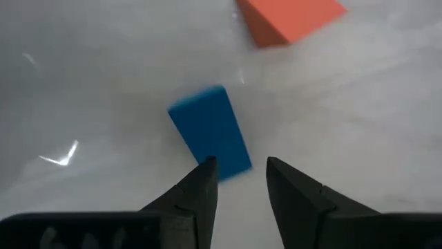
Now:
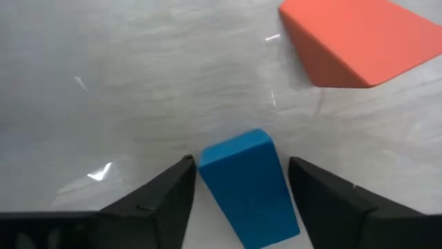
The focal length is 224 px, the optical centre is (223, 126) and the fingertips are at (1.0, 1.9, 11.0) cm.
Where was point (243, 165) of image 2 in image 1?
[205, 110]
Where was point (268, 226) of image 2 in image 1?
[227, 160]
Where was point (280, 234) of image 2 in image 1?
[236, 166]
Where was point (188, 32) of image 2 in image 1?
[156, 4]
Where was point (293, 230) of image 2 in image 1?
[246, 163]
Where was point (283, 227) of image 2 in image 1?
[237, 160]
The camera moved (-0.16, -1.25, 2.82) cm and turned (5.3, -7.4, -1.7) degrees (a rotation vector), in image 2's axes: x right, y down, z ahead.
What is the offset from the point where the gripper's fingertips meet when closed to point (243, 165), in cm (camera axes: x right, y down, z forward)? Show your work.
In image 1: (205, 110)
Lens distortion: small
Corrected for the turn = (205, 110) rotated by (-5.3, 7.4, 1.7) degrees = (234, 131)
Parallax in y = 131 - 165 = -34 px
Pixels from centre = 131 - 126 = 5 px
Depth = (focal length * move down - pixels from centre * move ahead) / parallax = (224 * (-1.25) - 5 * 2.82) / (-34) = (-280 - 14.1) / (-34) = -294.1 / (-34) = 8.7 cm
Right of the camera = (x - centre x) * depth / focal length = (243 - 223) * 8.7 / 224 = 0.8 cm
Down from the camera = (y - centre y) * depth / focal length = (165 - 126) * 8.7 / 224 = 1.5 cm
Offset = (right, down, depth) - fingertips = (0.8, 1.5, 8.7) - (1.0, 1.9, 11.0) = (-0.2, -0.4, -2.3) cm
Between the fingers? maybe
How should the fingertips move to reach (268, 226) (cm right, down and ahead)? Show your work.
In image 1: (227, 160)
Lens distortion: small
Corrected for the turn = (227, 160) rotated by (-5.3, 7.4, 1.7) degrees = (255, 183)
Parallax in y = 183 - 226 = -43 px
Pixels from centre = 183 - 126 = 57 px
Depth = (focal length * move down - pixels from centre * move ahead) / parallax = (224 * (-1.25) - 57 * 2.82) / (-43) = (-280 - 160.74) / (-43) = -440.74 / (-43) = 10.2 cm
Right of the camera = (x - centre x) * depth / focal length = (268 - 223) * 10.2 / 224 = 2.0 cm
Down from the camera = (y - centre y) * depth / focal length = (226 - 126) * 10.2 / 224 = 4.6 cm
Offset = (right, down, depth) - fingertips = (2.0, 4.6, 10.2) - (1.0, 1.9, 11.0) = (1.0, 2.7, -0.8) cm
Between the fingers? no
